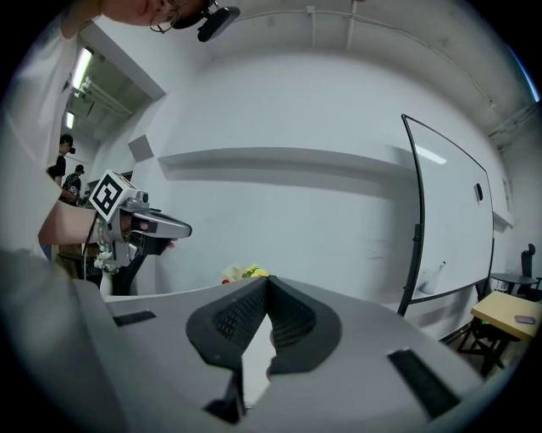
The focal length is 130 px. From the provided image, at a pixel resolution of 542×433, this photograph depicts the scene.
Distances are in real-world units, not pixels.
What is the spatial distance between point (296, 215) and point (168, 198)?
1086 mm

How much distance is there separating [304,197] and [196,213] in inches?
30.04

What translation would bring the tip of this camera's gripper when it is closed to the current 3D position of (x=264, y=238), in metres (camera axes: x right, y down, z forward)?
(-0.035, 0.092, 0.657)

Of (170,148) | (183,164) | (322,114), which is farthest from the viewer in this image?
(183,164)

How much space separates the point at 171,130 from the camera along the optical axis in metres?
0.838

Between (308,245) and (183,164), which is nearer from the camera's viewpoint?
(308,245)

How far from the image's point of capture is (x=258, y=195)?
2.617 feet

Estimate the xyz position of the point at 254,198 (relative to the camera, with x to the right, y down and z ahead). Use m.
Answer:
(-0.108, -0.106, 0.801)

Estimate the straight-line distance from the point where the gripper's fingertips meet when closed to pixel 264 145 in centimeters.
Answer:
69.8

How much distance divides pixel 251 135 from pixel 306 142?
0.320 m

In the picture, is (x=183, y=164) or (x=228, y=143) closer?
(x=228, y=143)

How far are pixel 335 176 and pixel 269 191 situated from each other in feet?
1.394

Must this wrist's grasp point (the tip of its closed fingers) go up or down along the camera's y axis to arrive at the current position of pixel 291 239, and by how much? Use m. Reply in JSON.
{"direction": "down", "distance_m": 0.092}

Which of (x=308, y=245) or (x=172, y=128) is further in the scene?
(x=172, y=128)

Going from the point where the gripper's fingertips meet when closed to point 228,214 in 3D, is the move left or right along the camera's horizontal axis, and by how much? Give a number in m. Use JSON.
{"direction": "left", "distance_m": 0.279}

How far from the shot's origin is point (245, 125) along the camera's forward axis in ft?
2.279

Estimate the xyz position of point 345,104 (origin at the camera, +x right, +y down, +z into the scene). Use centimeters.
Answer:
(49.0, -73.1, 61.4)

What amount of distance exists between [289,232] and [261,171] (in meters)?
0.435

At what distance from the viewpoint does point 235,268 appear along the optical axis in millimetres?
552

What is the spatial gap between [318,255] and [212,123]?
3.708ft

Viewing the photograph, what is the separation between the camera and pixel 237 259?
30.69 inches

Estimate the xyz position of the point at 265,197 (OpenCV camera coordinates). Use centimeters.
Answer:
(-3.8, -11.0, 79.0)

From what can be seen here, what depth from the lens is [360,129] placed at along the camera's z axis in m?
0.578

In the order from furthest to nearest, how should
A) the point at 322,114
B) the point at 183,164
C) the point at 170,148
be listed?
the point at 183,164, the point at 170,148, the point at 322,114

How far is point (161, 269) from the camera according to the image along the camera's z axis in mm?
890

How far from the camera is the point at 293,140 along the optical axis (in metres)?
0.629

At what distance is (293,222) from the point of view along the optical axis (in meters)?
0.746
